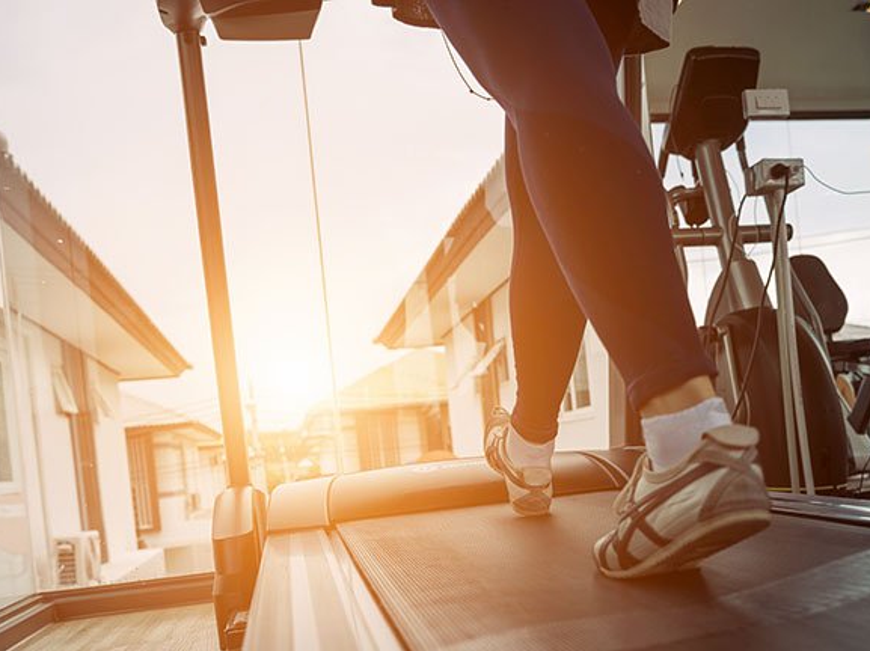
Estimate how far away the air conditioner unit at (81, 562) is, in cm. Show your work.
Edges: (78, 531), (77, 586)
Real size ≈ 18.0 cm
Size in pixels = √((78 − 77)² + (586 − 531)²) = 55 px
Focal length ≈ 860 px
Depth = focal length × real size ÷ size in pixels = 860 × 18.0 ÷ 55 = 281.5 cm
